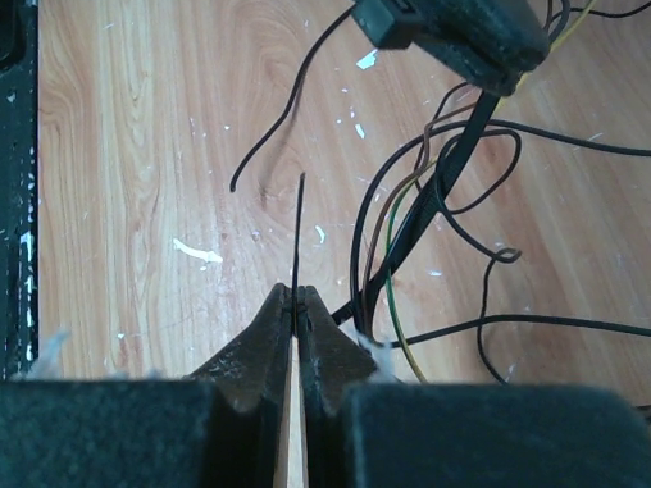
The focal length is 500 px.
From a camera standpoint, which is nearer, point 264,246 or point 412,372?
point 412,372

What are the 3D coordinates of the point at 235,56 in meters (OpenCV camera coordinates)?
(-0.054, -0.112, 0.294)

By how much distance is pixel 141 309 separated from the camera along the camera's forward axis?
26.6cm

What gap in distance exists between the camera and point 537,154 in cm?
22.5

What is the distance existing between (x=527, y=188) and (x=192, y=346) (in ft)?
0.58

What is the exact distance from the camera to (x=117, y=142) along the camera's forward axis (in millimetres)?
304

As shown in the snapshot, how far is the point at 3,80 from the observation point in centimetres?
36.0

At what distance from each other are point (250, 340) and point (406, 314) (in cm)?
13.4

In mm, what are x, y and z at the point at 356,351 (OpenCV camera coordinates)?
(6, 20, 95)

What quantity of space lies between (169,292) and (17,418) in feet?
0.79

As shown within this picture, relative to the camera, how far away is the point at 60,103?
33.0 cm

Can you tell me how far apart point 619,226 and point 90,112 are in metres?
0.31

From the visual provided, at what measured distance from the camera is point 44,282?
11.51 inches

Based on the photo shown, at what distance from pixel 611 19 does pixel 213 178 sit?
8.26 inches

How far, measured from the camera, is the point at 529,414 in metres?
0.03

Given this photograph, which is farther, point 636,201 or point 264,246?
point 264,246

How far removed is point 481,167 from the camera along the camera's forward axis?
23.2 centimetres

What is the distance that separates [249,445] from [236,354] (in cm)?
4.6

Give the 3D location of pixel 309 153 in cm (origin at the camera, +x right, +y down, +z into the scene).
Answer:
(-0.9, -4.8, 26.1)

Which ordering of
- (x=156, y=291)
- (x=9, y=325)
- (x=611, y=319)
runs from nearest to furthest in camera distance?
(x=611, y=319), (x=156, y=291), (x=9, y=325)

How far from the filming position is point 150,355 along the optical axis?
0.26 meters

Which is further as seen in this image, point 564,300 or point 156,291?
point 156,291

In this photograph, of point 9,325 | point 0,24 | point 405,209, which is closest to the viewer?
point 405,209
